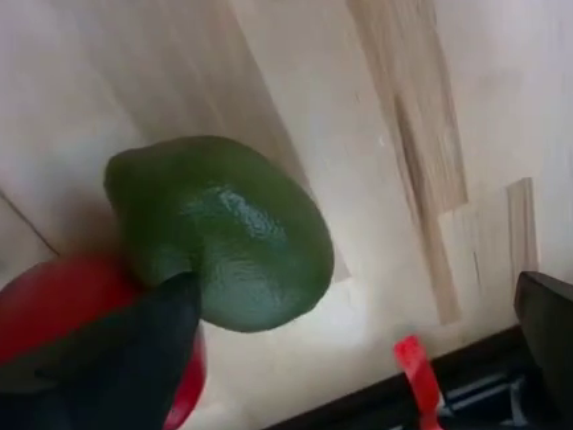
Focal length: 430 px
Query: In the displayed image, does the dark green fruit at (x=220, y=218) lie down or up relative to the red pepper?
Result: up
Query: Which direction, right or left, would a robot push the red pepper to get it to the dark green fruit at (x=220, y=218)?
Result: right
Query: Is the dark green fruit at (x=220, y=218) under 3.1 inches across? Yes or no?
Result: Yes.
